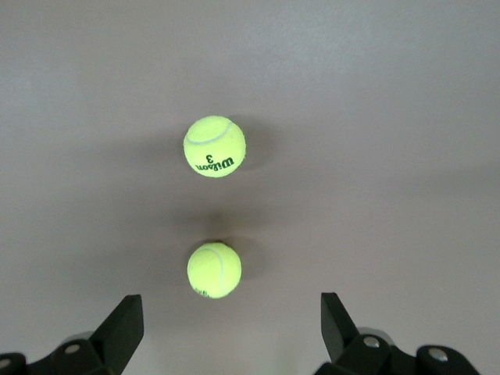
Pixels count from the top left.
Q: Give me the range from the camera to the tennis ball at (x=214, y=140). Answer in centimetres.
A: Looks like 30.5 cm.
Q: Can I get the width of the tennis ball at (x=214, y=140)? Answer in centimetres.
A: Best guess: 6.5 cm.
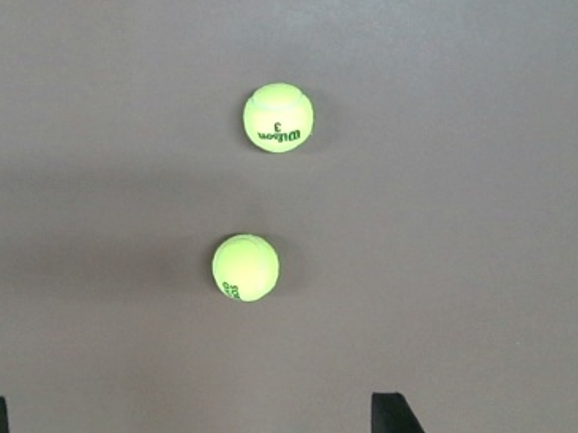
Q: Give me the range from the camera to the tennis ball at (x=278, y=116). Answer in centimetres.
A: Looks like 57.6 cm.
